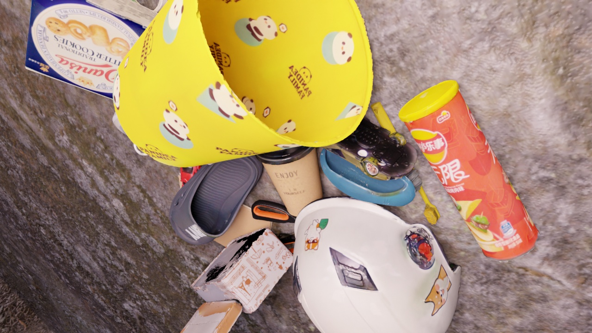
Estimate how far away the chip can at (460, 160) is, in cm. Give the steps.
Edge pixels: (423, 90), (514, 257)
Physical size parallel to the image plane ≈ 22.3 cm
Size in the image = √((514 − 423)² + (257 − 90)²) = 190 px
Focal length ≈ 420 px
Depth = focal length × physical size / size in the image = 420 × 22.3 / 190 = 49.3 cm
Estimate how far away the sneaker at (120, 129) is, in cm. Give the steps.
Edge pixels: (112, 116), (197, 169)
Physical size parallel to the image plane ≈ 16.8 cm
Size in the image = √((197 − 112)² + (169 − 116)²) = 100 px
Depth = focal length × physical size / size in the image = 420 × 16.8 / 100 = 70.6 cm
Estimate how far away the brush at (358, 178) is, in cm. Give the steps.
Edge pixels: (319, 162), (415, 195)
Physical size parallel to the image plane ≈ 13.5 cm
Size in the image = √((415 − 319)² + (195 − 162)²) = 102 px
Depth = focal length × physical size / size in the image = 420 × 13.5 / 102 = 55.6 cm
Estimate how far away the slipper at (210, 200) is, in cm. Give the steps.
Edge pixels: (252, 156), (193, 244)
Physical size parallel to the image plane ≈ 18.7 cm
Size in the image = √((252 − 193)² + (244 − 156)²) = 106 px
Depth = focal length × physical size / size in the image = 420 × 18.7 / 106 = 74.1 cm
